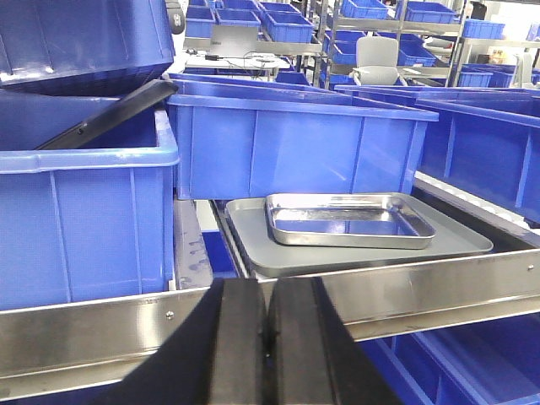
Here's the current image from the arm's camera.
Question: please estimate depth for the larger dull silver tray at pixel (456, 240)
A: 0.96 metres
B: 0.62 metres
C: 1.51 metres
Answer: B: 0.62 metres

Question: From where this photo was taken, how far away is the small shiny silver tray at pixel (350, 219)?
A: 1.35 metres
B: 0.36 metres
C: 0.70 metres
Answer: C: 0.70 metres

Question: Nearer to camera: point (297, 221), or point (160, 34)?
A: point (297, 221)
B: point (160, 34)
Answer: A: point (297, 221)

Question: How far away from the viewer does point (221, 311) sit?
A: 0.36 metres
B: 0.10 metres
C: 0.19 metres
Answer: B: 0.10 metres

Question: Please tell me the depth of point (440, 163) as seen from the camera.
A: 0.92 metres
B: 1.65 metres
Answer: A: 0.92 metres

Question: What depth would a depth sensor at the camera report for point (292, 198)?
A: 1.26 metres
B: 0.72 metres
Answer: B: 0.72 metres

